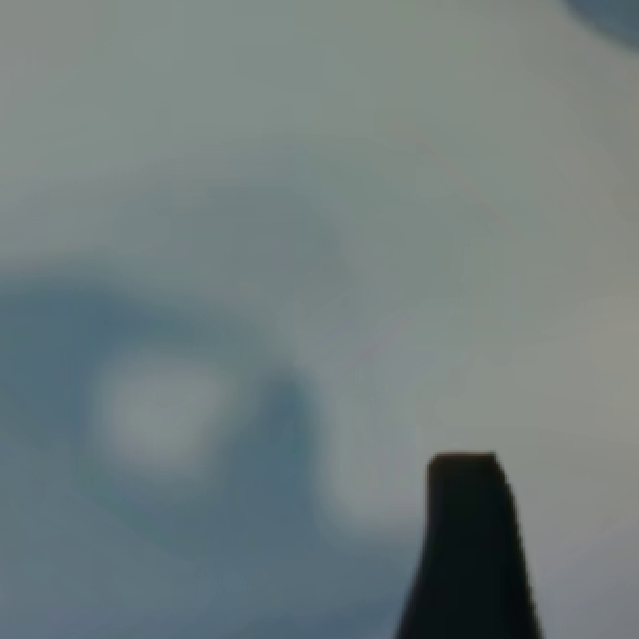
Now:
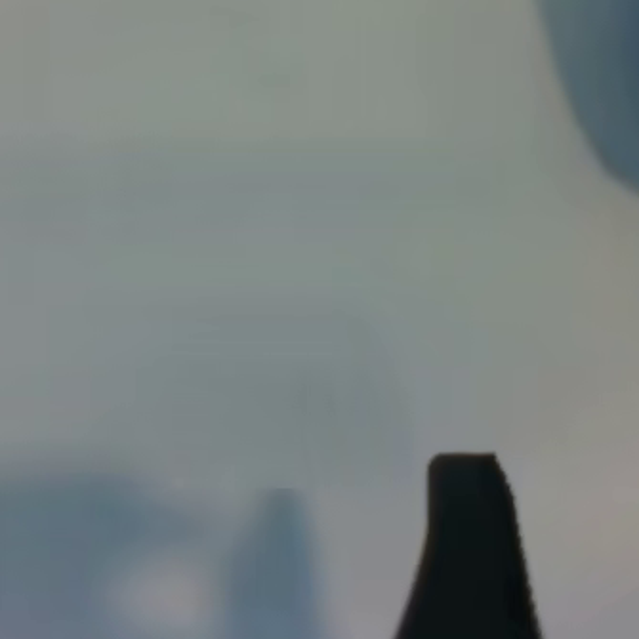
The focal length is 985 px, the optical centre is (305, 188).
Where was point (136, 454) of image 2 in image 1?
[110, 373]
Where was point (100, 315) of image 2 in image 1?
[63, 225]
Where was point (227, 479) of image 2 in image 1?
[207, 396]
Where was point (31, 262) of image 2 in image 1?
out of view
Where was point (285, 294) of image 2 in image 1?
[261, 195]
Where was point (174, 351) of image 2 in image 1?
[145, 262]
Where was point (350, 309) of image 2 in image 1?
[331, 209]
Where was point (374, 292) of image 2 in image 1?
[357, 190]
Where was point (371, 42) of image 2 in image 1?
out of view
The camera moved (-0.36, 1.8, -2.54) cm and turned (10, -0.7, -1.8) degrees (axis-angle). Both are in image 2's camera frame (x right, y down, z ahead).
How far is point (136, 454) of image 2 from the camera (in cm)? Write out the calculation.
Same point in image 1: (110, 373)
Lens distortion: small
Without the rotation = (110, 373) rotated by (-10, 0.7, 1.8) degrees = (104, 552)
Parallax in y = 552 - 454 = 98 px
Pixels from centre = 552 - 188 = 364 px
Depth = (focal length * move down - pixels from centre * move ahead) / parallax = (985 * 1.8 - 364 * (-2.54)) / 98 = (1773 - (-924.56)) / 98 = 2697.56 / 98 = 27.5 cm
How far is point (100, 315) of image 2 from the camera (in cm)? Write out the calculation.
Same point in image 1: (63, 225)
Lens distortion: small
Without the rotation = (63, 225) rotated by (-10, 0.7, 1.8) degrees = (67, 392)
Parallax in y = 392 - 315 = 77 px
Pixels from centre = 392 - 188 = 204 px
Depth = (focal length * move down - pixels from centre * move ahead) / parallax = (985 * 1.8 - 204 * (-2.54)) / 77 = (1773 - (-518.16)) / 77 = 2291.16 / 77 = 29.8 cm
